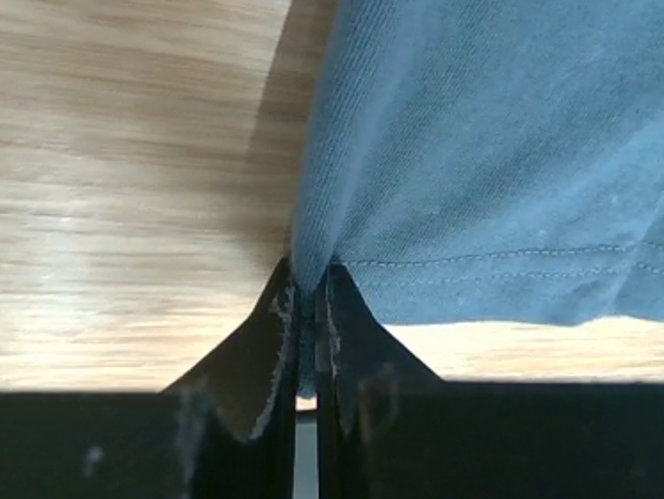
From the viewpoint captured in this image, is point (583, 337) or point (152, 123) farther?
point (583, 337)

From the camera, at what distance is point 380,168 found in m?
0.132

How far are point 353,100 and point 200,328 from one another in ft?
0.220

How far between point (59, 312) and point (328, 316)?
62mm

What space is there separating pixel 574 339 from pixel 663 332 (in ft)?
0.113

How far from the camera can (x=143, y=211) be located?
0.424 ft

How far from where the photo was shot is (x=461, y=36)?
0.117 metres

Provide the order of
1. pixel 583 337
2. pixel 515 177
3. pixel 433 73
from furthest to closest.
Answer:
pixel 583 337, pixel 515 177, pixel 433 73

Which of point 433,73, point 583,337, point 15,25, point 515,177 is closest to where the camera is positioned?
point 15,25

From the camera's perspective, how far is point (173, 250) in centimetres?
13.8

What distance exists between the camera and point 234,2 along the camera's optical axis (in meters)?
0.105

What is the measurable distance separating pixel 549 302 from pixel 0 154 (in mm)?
131

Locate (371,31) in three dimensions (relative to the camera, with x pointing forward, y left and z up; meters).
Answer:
(0.108, -0.006, 0.035)

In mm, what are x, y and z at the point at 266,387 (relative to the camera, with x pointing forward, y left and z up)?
(84, 8, -16)

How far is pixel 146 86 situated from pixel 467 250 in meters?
0.080

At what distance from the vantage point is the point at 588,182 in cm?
15.0

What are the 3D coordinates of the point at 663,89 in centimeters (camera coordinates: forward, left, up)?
(13.5, -6.5, 3.1)

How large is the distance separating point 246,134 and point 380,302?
0.180ft

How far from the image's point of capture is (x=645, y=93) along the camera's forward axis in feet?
0.442

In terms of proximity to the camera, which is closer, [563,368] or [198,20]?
[198,20]

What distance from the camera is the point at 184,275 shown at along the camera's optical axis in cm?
14.4

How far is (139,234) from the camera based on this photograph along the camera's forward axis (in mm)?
133

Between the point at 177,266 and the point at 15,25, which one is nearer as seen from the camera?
the point at 15,25
